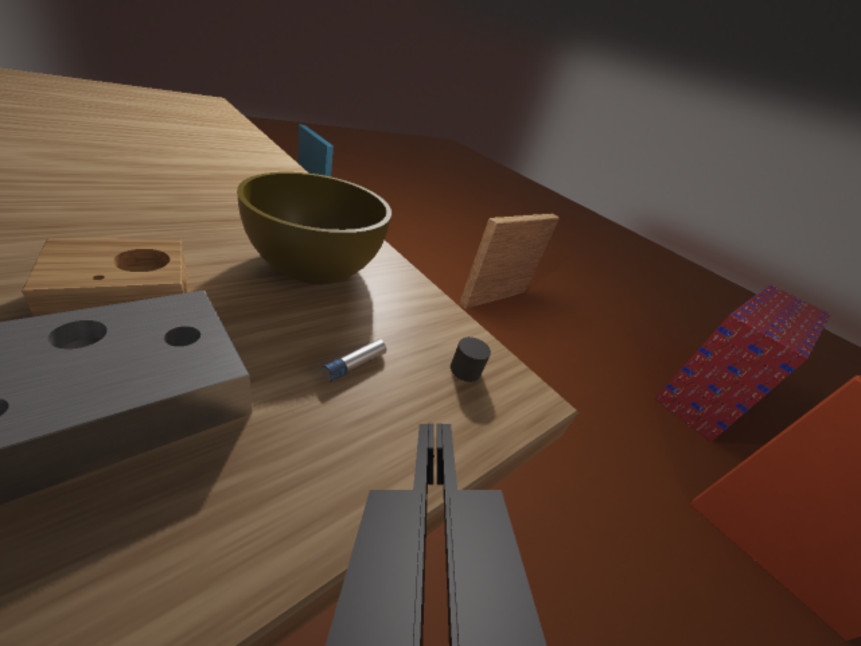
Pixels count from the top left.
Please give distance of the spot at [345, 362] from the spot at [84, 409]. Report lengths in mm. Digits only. 114
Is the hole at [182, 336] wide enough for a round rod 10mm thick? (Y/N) Y
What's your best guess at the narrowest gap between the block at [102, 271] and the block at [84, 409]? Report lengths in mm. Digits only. 10
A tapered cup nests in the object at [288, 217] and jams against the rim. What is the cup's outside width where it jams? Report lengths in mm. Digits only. 104
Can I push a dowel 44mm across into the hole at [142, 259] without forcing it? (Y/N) N
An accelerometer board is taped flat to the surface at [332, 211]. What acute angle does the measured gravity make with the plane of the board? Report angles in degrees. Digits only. 19
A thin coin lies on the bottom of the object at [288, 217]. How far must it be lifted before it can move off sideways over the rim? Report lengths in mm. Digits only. 57
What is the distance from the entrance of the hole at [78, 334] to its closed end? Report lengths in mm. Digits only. 11
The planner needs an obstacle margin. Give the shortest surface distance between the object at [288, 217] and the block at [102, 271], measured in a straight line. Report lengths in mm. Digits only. 39
